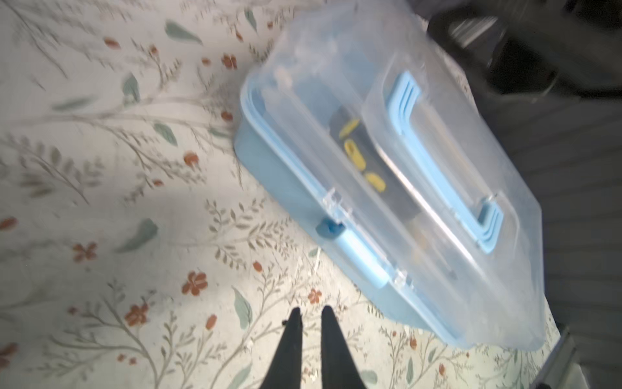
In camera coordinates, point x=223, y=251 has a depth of 7.1 inches.
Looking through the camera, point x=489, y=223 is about 5.8 inches away.
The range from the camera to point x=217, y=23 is 9.1 inches.
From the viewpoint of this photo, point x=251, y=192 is 8.0 inches away.
